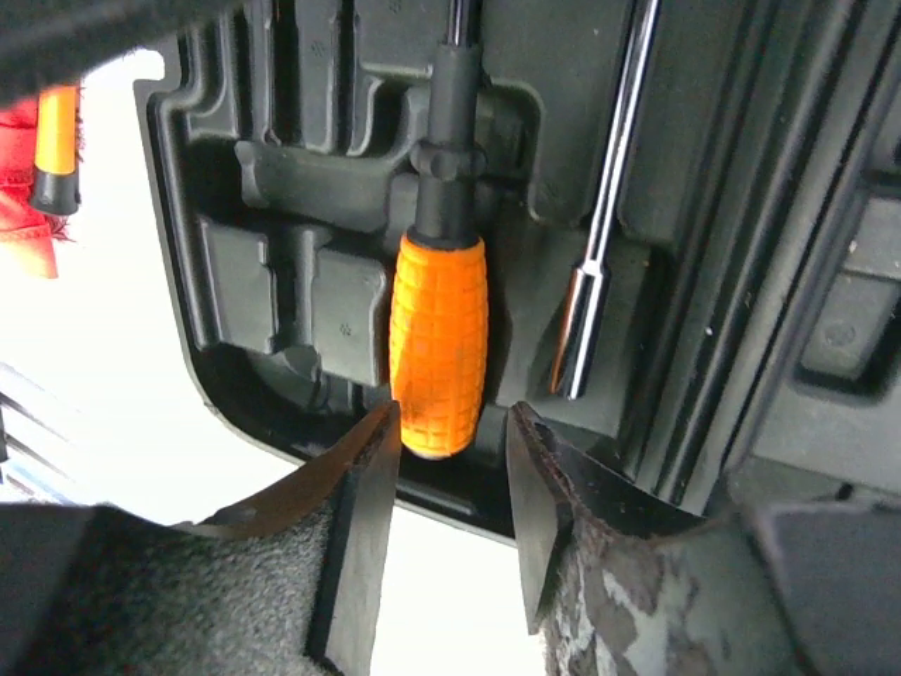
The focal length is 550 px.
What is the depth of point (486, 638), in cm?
22.3
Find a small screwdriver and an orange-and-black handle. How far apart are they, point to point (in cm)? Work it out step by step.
Small screwdriver: at (589, 282), depth ≈ 12.5 cm
Orange-and-black handle: at (439, 303), depth ≈ 13.2 cm
Offset across the image ≈ 3.4 cm
Depth offset = 13.2 − 12.5 = 0.7 cm
Straight-line distance = √(offset across the image² + depth offset²) = √(3.4² + 0.7²) = 3.5 cm
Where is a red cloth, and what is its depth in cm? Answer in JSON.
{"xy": [26, 231], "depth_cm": 20.6}
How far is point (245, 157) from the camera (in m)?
0.160
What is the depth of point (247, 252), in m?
0.157
